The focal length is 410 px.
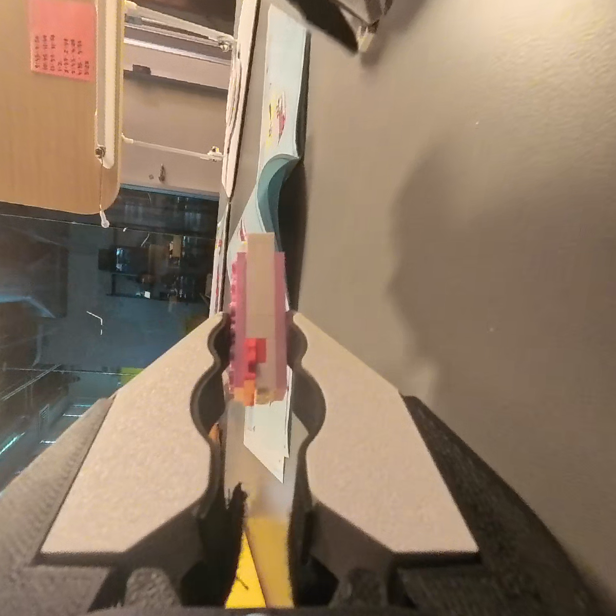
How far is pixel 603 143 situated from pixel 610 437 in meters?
0.051

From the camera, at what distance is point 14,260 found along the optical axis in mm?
4497

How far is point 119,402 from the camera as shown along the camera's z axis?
0.087 metres

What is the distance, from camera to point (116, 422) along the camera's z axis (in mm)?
81

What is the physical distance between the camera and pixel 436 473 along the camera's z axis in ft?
0.253

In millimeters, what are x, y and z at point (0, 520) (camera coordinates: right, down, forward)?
(-50, 35, 58)

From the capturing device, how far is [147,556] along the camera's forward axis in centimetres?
5.7

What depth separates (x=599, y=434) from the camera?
0.241ft

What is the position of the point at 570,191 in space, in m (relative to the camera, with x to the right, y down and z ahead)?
(0.048, -0.020, 0.087)

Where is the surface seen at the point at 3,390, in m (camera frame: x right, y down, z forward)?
(-3.663, 1.012, 4.460)

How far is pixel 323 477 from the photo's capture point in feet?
0.241

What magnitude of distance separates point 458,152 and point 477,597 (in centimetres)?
10.4

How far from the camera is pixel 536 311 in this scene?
0.294 ft

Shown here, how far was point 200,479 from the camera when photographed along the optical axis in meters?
0.070
